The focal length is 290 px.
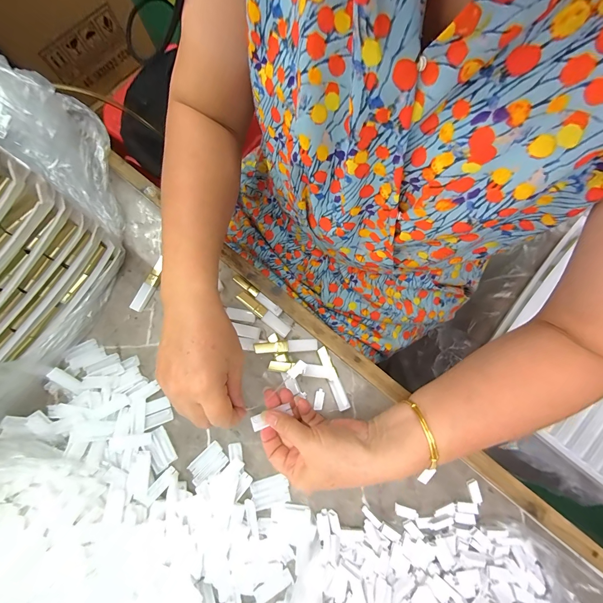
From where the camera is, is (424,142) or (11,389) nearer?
(424,142)

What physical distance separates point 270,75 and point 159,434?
37.8 cm

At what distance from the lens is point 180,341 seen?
9.41 inches

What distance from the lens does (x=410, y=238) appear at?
24.8 centimetres

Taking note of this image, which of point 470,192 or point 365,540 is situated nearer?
point 470,192

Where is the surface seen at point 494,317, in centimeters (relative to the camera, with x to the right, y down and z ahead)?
(37.1, 3.1, 56.4)

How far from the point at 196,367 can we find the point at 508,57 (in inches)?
10.71

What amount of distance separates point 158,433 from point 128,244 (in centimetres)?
24.3

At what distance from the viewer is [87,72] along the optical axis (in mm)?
721

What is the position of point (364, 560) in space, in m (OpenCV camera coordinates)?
(0.065, 0.265, 0.301)

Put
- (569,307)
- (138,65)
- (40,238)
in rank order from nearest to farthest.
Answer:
(569,307), (40,238), (138,65)

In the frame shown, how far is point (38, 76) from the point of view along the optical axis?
33.4 cm

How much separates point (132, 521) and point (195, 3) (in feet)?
1.535

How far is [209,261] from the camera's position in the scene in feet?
0.862

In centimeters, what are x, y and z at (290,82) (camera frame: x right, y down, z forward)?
(-0.8, -16.3, 21.9)

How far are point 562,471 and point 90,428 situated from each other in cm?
70.9

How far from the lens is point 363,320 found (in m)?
0.430

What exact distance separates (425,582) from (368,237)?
34.4 cm

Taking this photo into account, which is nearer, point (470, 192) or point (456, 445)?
point (470, 192)

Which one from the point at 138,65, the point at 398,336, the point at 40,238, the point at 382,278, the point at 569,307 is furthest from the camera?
the point at 138,65

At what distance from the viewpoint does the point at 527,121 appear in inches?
6.21

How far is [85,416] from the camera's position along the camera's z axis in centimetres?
32.8

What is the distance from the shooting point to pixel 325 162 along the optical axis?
0.240 metres
